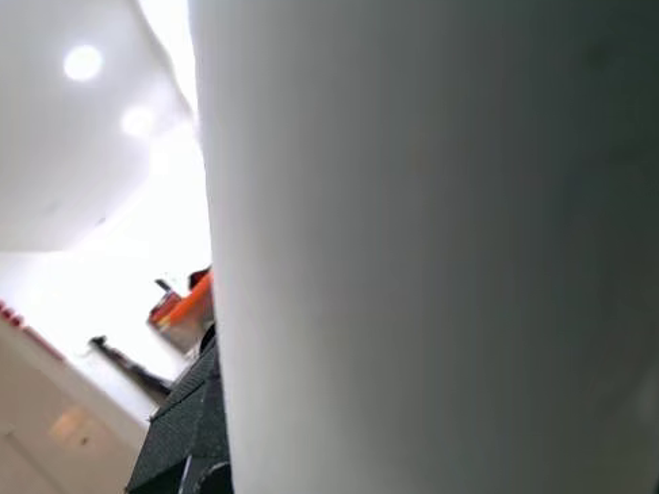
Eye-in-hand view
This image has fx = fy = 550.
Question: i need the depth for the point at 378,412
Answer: The camera is 5.1 centimeters from the point at 378,412.

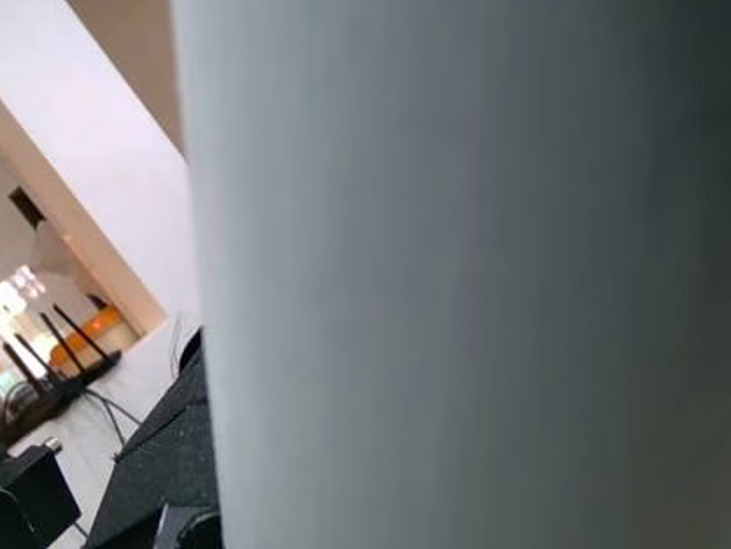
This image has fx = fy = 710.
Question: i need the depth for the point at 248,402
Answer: The camera is 6.0 centimeters from the point at 248,402.

